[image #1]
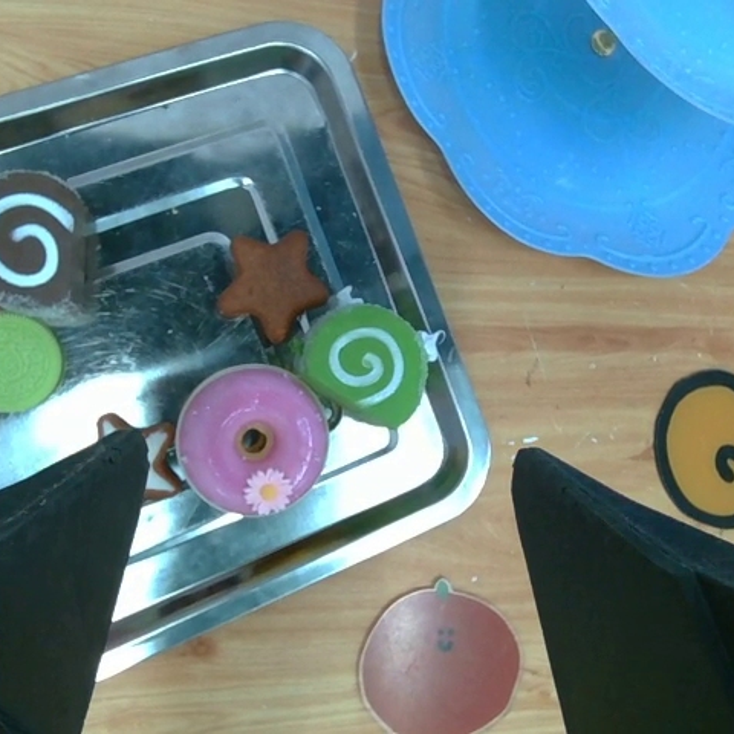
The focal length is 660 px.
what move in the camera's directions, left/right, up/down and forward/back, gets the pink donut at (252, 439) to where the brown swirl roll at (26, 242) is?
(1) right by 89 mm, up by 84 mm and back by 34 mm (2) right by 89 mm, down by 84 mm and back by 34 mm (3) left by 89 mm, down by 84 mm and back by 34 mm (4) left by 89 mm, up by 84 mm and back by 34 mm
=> 4
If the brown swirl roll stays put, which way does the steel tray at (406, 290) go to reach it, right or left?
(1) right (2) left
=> 2
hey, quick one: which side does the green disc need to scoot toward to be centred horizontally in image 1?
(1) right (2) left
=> 1
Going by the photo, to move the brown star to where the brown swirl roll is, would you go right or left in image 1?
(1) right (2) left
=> 2
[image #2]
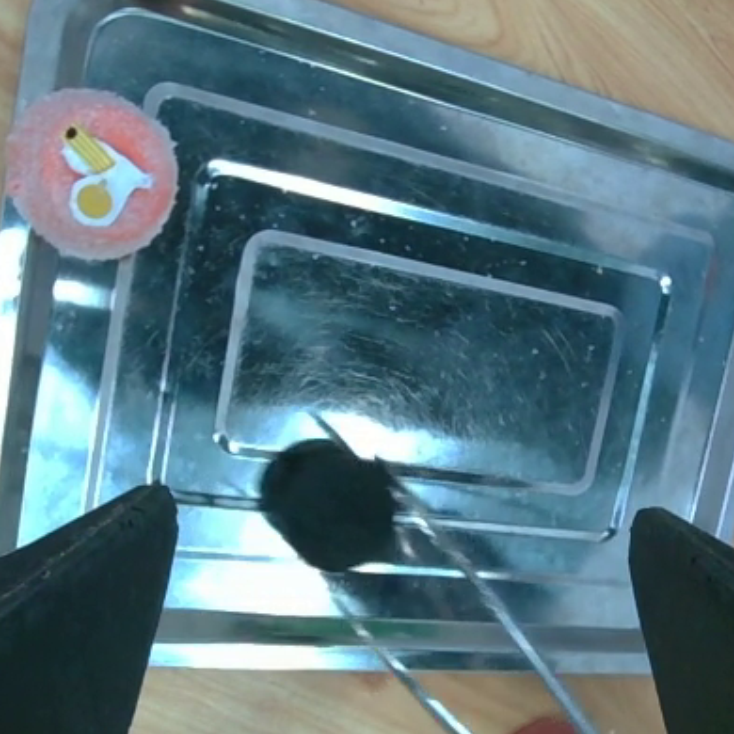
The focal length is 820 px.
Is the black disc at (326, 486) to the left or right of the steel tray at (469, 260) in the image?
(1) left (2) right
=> 1
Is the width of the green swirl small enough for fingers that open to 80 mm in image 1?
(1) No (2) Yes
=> 2
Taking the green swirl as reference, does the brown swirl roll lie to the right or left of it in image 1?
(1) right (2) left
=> 2
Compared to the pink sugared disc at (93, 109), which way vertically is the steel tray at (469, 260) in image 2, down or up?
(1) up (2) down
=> 2
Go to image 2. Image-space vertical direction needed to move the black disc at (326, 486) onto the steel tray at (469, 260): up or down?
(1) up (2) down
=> 1
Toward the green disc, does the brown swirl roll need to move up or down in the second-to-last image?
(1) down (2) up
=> 1
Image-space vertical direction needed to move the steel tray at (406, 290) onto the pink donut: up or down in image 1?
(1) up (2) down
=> 2
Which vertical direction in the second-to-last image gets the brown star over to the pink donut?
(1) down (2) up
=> 1
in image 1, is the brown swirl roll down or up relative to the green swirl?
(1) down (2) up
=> 2
